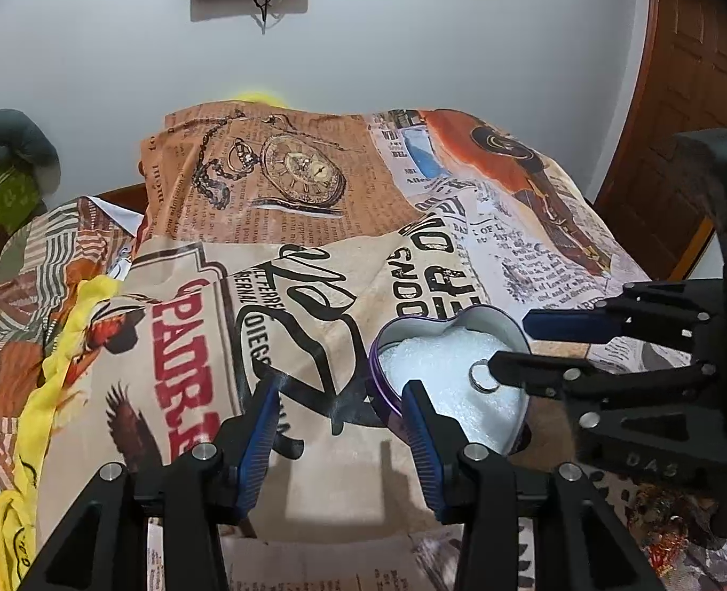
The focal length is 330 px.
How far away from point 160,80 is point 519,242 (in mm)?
1270

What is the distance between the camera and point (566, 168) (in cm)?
161.8

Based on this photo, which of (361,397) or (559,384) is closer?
(559,384)

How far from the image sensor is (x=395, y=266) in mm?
256

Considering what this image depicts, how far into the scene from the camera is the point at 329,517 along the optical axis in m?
0.136

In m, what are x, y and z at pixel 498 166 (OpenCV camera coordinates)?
(0.249, -0.236, 0.531)

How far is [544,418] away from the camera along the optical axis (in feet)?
0.577

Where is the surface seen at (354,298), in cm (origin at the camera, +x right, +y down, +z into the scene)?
(-0.7, 0.2, 24.6)

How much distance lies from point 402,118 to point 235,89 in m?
0.743

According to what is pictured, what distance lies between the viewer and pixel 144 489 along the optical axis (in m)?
0.059

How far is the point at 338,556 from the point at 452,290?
0.201m

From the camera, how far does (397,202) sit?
0.461m

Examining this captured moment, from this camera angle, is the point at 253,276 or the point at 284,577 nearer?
the point at 284,577

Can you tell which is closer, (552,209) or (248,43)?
(552,209)

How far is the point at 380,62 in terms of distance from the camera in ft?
3.413

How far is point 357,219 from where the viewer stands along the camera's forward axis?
17.02 inches

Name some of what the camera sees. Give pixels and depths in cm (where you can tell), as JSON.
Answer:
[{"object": "wooden door", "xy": [682, 123]}, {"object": "ring", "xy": [483, 378]}, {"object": "tin", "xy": [377, 369], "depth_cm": 17.1}]

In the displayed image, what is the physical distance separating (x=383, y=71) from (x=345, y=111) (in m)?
0.231
